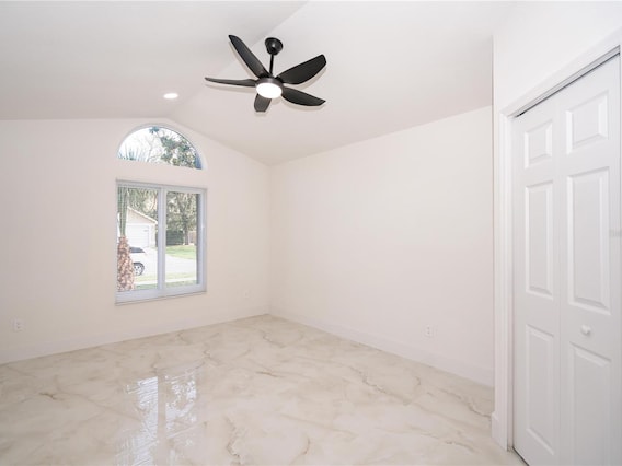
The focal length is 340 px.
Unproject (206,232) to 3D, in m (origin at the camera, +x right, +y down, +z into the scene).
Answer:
(-1.62, -0.01, 5.12)

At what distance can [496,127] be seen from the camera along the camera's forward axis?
2.29m

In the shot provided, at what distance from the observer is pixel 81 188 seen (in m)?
3.97

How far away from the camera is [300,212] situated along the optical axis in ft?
17.3

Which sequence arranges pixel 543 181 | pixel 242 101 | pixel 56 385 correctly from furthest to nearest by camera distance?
pixel 242 101 > pixel 56 385 > pixel 543 181

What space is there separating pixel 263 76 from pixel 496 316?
2289 millimetres

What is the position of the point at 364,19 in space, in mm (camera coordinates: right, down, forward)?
(362, -1473, 2331)

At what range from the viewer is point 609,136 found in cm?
148

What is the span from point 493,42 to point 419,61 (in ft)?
1.72

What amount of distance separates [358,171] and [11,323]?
4347mm

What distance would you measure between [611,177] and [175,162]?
15.5ft

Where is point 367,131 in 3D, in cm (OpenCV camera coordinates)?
(66, -121, 403)

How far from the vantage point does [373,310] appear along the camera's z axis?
418cm

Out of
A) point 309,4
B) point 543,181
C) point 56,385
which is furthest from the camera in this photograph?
point 56,385

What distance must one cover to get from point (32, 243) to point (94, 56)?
7.91ft

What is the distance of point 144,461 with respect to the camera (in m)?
2.02

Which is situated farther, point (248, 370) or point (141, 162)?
point (141, 162)

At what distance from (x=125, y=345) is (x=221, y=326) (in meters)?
1.32

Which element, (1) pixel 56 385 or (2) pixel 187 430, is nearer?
(2) pixel 187 430

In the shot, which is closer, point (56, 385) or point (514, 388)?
point (514, 388)

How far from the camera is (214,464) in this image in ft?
6.59

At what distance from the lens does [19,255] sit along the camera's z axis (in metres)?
3.59

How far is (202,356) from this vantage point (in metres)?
3.81
